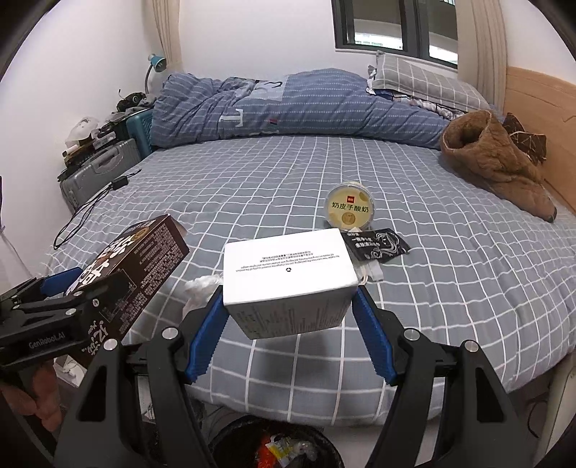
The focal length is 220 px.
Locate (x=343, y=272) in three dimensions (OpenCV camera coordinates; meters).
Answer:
(0.025, 0.019, 0.108)

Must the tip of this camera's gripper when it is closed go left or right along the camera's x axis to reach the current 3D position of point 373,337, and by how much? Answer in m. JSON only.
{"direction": "right", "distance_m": 0.031}

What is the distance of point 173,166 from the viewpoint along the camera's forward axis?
0.748 meters

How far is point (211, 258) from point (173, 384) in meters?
0.316

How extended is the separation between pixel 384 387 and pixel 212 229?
376mm

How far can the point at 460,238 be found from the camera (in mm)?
340

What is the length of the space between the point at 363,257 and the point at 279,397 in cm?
21.0

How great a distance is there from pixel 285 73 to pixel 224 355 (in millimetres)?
1331

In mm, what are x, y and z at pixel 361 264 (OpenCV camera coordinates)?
(94, 41, 294)

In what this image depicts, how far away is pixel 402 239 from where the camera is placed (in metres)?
0.340

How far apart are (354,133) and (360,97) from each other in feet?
0.542

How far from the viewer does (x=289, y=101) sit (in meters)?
0.808

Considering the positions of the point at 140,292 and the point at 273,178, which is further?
the point at 273,178

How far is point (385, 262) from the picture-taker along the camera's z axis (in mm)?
312

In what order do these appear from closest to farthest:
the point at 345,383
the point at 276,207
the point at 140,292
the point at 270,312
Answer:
the point at 270,312 < the point at 140,292 < the point at 345,383 < the point at 276,207

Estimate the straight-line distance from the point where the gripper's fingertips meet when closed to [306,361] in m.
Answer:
0.126

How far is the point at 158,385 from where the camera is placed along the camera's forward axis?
0.044m

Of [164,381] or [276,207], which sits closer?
[164,381]

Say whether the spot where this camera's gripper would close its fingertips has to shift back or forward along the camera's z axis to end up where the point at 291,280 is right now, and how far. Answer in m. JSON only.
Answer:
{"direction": "back", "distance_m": 0.023}

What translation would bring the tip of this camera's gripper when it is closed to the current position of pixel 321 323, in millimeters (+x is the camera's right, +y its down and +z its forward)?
(17, 21, 5)

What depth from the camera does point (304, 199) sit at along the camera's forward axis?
0.466 m

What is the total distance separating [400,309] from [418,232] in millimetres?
181

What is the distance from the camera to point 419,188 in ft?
1.628

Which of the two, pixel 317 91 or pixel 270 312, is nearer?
pixel 270 312

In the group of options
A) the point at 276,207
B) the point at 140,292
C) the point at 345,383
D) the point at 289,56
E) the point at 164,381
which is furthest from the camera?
the point at 289,56

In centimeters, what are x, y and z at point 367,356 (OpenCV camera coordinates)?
(7.9, 13.1, 20.2)

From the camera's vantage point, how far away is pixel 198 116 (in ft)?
2.901
